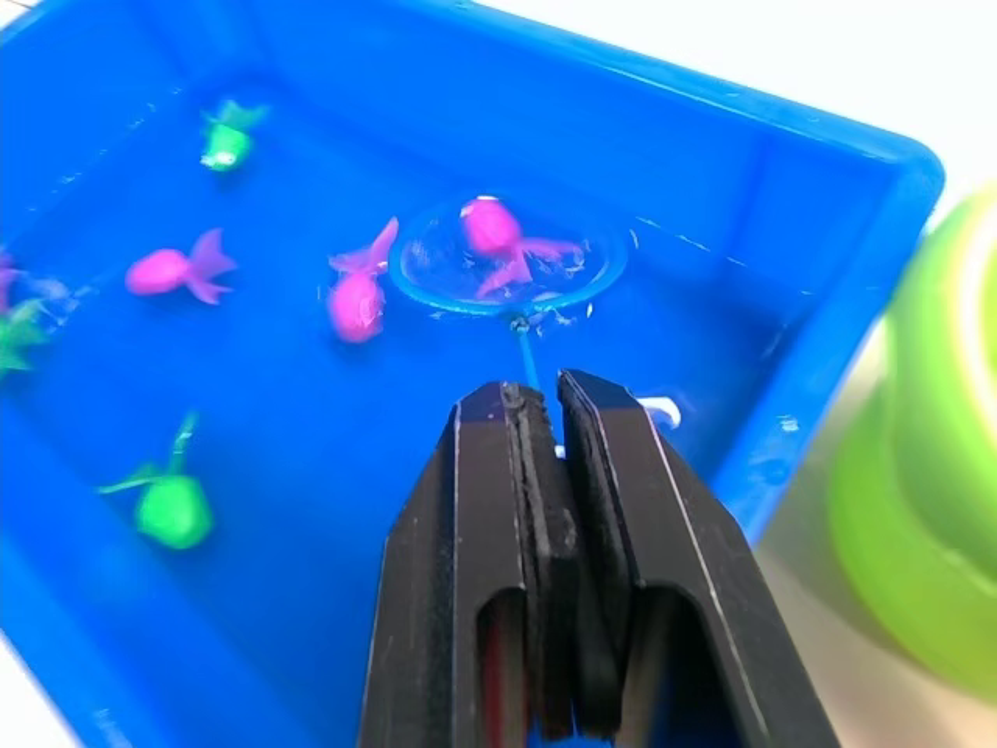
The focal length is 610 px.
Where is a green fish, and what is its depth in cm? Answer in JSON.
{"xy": [229, 144], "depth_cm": 25.3}
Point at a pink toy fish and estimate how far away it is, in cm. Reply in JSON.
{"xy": [164, 271], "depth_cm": 22.2}
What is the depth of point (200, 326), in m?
0.219
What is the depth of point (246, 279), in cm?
22.8
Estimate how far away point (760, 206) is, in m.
0.169
